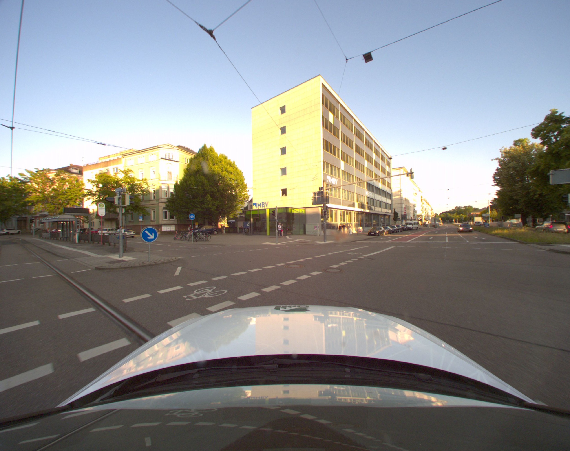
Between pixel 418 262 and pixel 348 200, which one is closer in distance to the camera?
pixel 418 262

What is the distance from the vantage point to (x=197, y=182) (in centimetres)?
3252

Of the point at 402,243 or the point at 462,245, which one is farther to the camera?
the point at 402,243

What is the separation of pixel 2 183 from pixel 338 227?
8572 cm

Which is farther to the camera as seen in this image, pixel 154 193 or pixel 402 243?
pixel 154 193

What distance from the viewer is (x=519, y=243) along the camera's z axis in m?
15.4

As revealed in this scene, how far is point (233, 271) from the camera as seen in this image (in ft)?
23.5

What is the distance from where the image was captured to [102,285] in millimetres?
5795

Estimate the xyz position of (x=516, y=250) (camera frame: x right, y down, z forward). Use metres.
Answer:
(12.42, 1.41, 11.66)

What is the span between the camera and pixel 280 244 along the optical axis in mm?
19590

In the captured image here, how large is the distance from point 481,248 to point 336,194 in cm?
2353

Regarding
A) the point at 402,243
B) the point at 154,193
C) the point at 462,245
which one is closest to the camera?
the point at 462,245

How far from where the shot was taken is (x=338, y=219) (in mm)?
36272

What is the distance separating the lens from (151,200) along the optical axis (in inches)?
1571

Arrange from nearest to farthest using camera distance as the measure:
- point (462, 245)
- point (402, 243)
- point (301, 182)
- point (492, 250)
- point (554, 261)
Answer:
1. point (554, 261)
2. point (492, 250)
3. point (462, 245)
4. point (402, 243)
5. point (301, 182)

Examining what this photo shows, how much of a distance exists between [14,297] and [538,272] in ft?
45.7

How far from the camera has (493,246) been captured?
1420 centimetres

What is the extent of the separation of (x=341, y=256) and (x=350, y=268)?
10.1 feet

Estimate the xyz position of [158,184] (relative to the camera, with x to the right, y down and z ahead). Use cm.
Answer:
(-2403, -719, 3928)

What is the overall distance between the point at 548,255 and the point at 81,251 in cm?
2528

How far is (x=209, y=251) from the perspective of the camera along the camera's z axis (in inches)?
561

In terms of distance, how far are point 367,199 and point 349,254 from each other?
132 feet

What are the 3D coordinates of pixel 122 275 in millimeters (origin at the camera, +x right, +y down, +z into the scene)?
(-5345, 1631, 6848)
